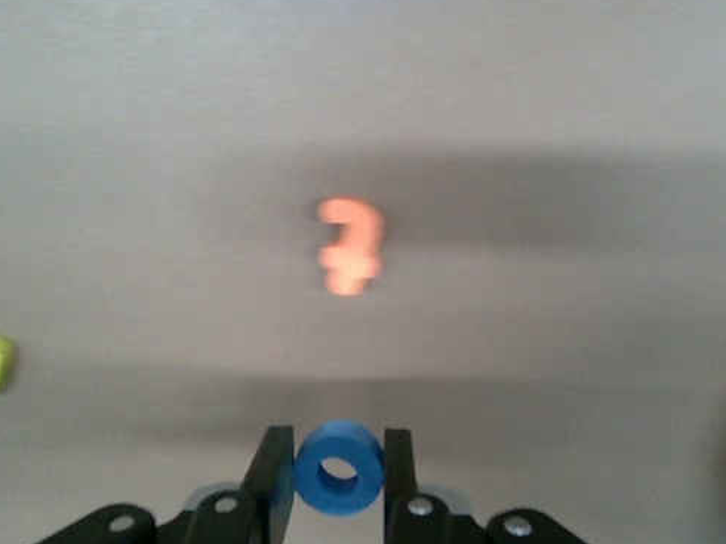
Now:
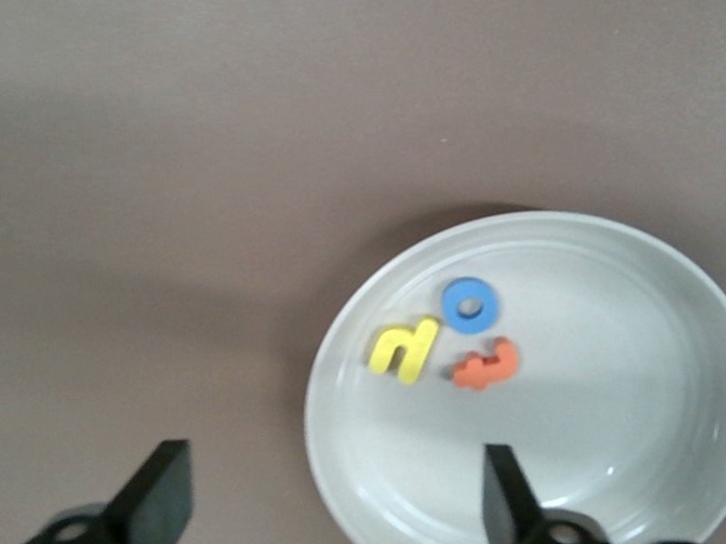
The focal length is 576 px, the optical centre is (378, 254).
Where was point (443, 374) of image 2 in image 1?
out of view
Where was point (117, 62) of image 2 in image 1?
[513, 119]
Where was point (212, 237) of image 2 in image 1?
[635, 336]
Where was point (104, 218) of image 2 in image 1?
[483, 331]
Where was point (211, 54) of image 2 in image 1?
[648, 92]
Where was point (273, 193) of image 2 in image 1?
[723, 267]
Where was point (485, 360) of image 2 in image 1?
out of view
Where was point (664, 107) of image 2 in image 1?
out of view
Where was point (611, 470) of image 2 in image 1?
out of view
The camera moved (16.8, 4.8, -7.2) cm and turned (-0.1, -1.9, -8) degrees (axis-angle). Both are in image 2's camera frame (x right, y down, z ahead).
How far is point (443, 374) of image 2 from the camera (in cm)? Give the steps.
In image 1: out of view, so can't triangulate
Depth by eye ~ 26.9 cm
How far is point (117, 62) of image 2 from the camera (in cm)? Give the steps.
In image 1: (513, 119)
Lens distortion: small
Corrected for the turn = (513, 119) rotated by (0.1, 1.9, 8) degrees = (551, 138)
Parallax in x = 551 - 117 = 434 px
Pixels from centre = 551 - 378 = 173 px
Depth = (focal length * move right - pixels from centre * move ahead) / parallax = (576 * 16.8 - 173 * (-7.2)) / 434 = (9676.8 - (-1245.6)) / 434 = 10922.4 / 434 = 25.2 cm
